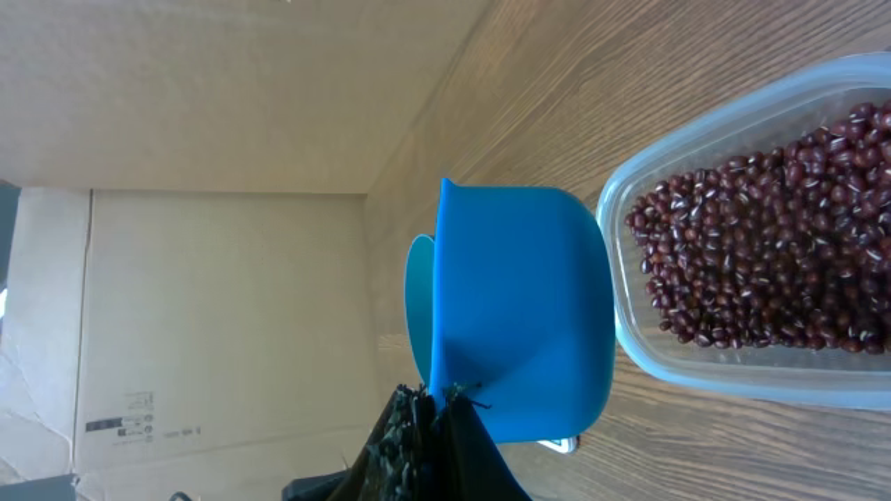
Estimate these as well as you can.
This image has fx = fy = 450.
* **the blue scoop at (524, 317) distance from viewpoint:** 10.0 centimetres
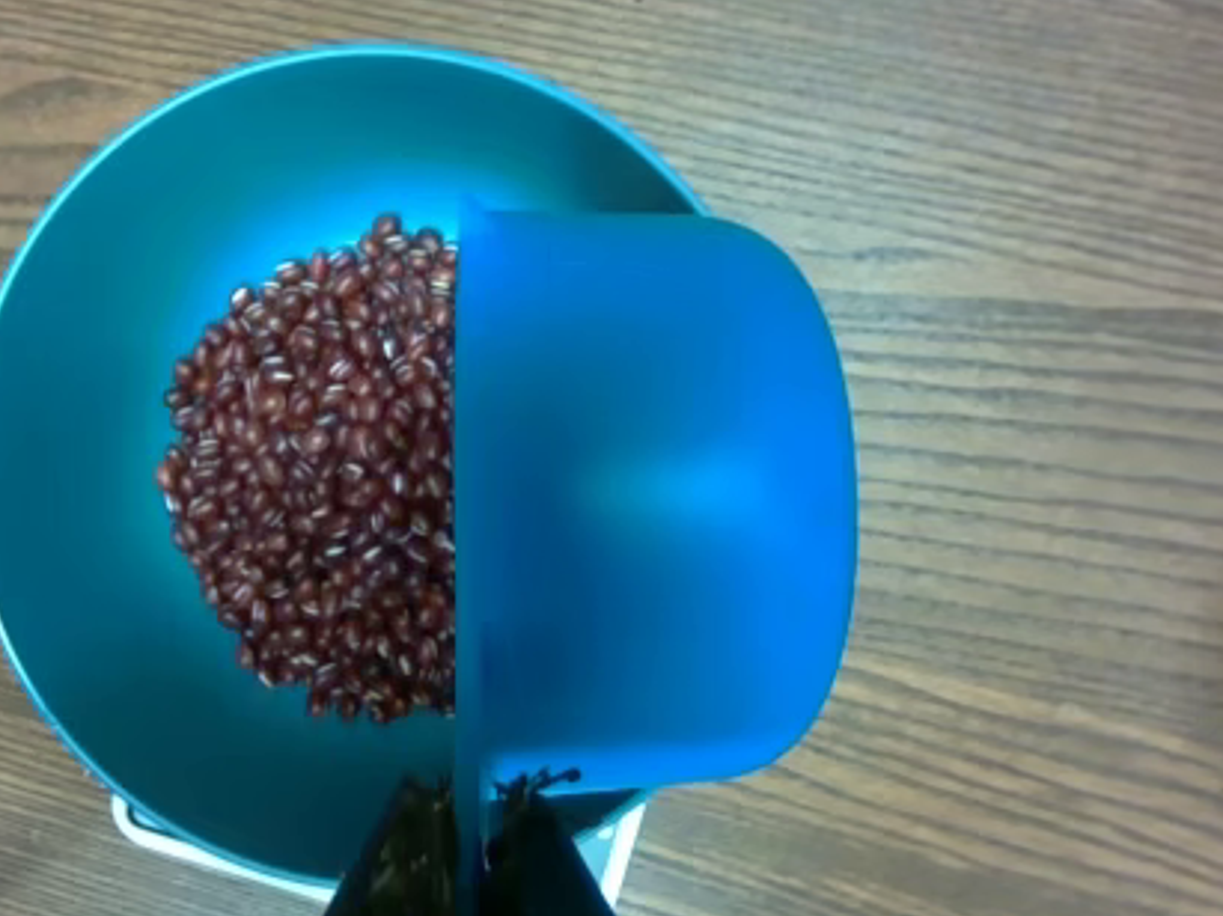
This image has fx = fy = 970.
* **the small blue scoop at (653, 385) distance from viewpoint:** 9.5 centimetres
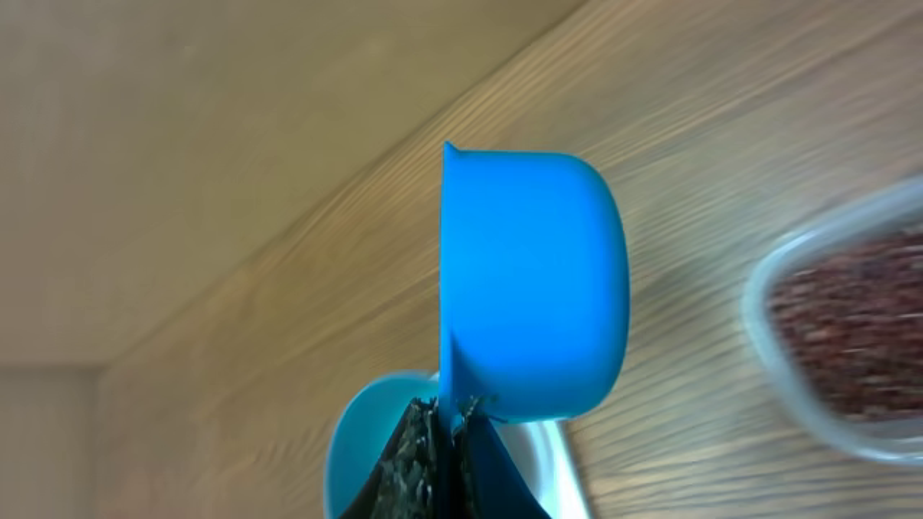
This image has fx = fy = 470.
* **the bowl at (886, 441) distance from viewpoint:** 26.1 centimetres
